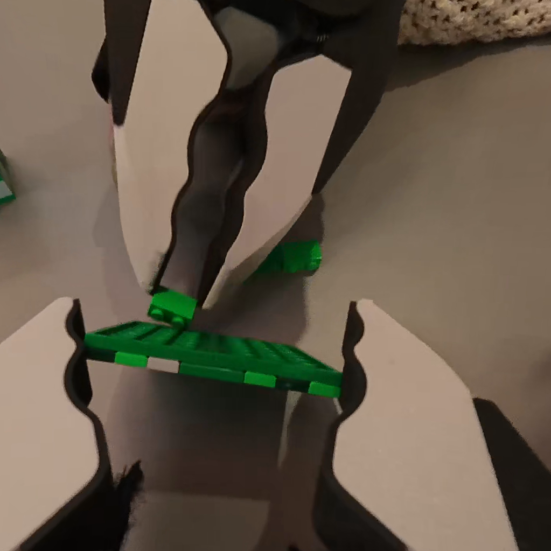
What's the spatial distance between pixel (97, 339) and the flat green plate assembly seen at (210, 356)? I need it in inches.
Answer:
1.1 inches
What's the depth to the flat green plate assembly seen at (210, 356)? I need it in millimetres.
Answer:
105 millimetres
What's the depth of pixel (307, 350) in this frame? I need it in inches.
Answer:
6.8 inches
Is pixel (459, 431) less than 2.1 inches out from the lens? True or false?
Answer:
false
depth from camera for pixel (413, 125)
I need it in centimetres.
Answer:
24.3 centimetres
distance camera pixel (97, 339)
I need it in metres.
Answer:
0.100 metres
